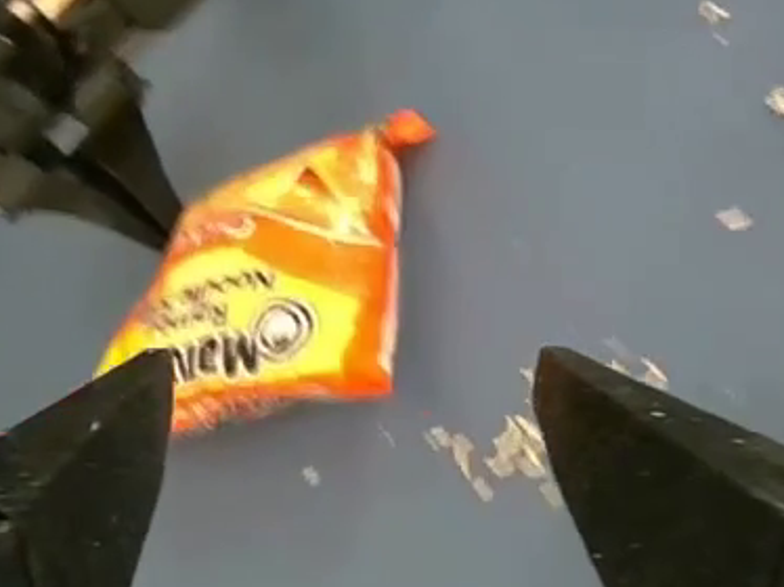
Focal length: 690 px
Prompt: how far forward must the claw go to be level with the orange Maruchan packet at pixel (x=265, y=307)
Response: 10.5 cm

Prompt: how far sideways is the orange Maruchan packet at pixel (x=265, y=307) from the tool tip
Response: left: 2.5 cm

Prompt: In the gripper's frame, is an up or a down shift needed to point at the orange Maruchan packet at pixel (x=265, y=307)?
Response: down

